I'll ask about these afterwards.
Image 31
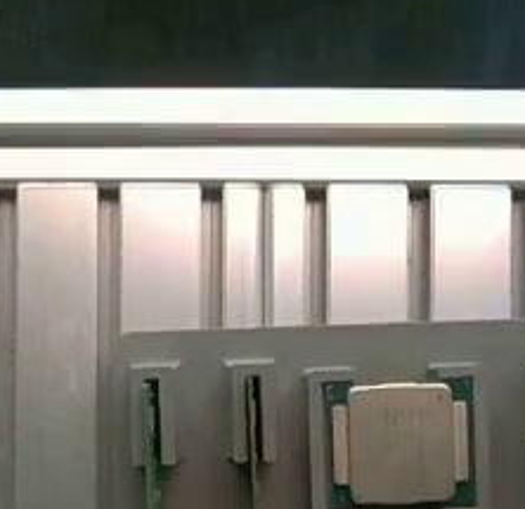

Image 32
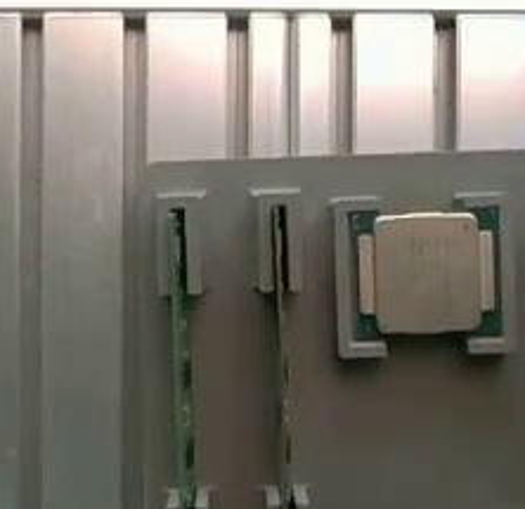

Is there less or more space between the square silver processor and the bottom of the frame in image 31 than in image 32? less
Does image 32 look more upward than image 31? no
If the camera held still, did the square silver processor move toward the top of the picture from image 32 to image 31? no
